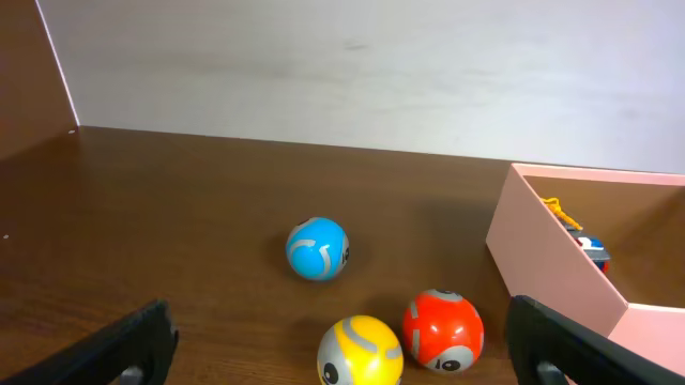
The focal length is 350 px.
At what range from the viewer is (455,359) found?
245 millimetres

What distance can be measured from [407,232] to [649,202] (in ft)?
0.83

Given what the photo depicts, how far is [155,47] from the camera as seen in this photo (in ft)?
1.94

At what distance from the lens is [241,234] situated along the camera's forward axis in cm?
40.3

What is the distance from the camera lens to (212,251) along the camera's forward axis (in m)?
0.38

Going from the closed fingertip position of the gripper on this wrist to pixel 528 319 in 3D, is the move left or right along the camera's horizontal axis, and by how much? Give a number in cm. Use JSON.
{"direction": "right", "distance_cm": 4.6}

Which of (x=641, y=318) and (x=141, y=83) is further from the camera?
(x=141, y=83)

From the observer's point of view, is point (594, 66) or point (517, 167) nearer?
point (517, 167)

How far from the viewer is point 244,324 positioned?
0.972 ft

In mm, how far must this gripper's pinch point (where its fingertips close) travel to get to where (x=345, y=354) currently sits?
143

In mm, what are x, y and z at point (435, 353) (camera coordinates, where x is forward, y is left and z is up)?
(246, -65, -114)

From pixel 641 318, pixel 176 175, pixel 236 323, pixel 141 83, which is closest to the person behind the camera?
pixel 641 318

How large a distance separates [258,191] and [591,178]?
400mm

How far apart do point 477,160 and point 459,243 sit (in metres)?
0.26

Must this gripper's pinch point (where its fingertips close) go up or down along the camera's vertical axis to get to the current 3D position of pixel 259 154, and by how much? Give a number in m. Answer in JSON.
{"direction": "up", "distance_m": 0.101}

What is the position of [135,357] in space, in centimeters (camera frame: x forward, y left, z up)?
(7.7, 4.7, -3.7)

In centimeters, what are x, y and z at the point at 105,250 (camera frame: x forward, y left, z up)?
(37.0, 25.5, -6.1)

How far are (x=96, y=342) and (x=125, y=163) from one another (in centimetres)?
56.9

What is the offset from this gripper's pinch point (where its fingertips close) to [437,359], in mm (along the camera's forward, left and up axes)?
(152, -68, -85)

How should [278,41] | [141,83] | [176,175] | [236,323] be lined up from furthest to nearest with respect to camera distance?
[141,83]
[278,41]
[176,175]
[236,323]

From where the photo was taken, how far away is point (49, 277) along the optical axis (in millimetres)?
333

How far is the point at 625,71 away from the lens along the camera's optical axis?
531 mm

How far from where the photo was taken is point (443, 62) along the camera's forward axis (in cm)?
55.5

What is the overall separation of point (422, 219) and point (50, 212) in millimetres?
464

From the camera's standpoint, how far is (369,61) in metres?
0.57

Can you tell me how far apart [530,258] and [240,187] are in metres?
0.37

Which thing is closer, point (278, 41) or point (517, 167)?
point (517, 167)
